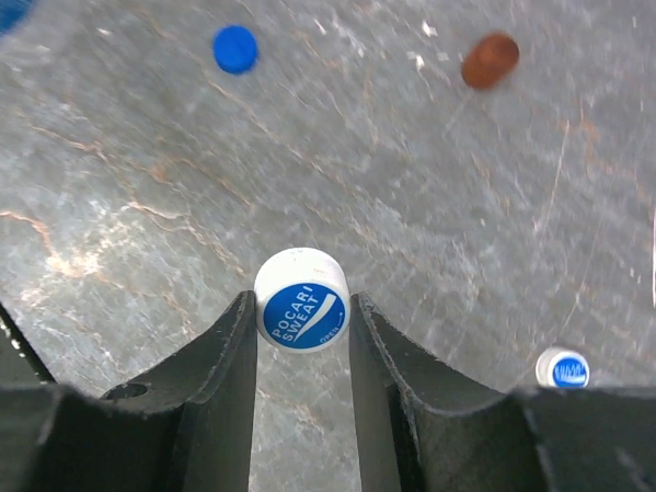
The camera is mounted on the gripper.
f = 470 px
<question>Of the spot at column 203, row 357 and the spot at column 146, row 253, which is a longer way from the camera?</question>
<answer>the spot at column 146, row 253</answer>
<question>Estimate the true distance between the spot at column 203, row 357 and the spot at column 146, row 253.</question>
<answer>approx. 24.4 centimeters</answer>
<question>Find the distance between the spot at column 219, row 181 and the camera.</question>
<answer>approx. 32.1 centimeters</answer>
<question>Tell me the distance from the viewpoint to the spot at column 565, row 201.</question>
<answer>approx. 34.2 centimeters</answer>
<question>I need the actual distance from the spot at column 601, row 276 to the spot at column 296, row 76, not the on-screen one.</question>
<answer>approx. 25.8 centimeters</answer>
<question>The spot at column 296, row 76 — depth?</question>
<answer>approx. 32.9 centimeters</answer>
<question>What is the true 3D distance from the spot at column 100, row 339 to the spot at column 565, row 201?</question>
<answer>approx. 33.6 centimeters</answer>
